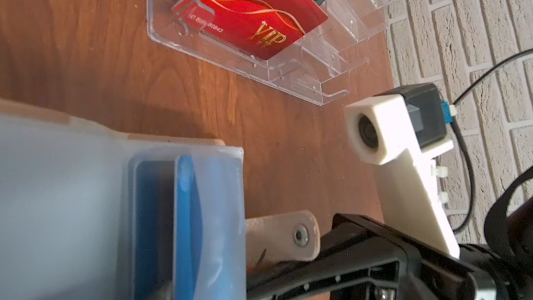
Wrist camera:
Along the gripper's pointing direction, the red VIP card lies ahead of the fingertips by 12.8 cm.
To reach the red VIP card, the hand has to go left.
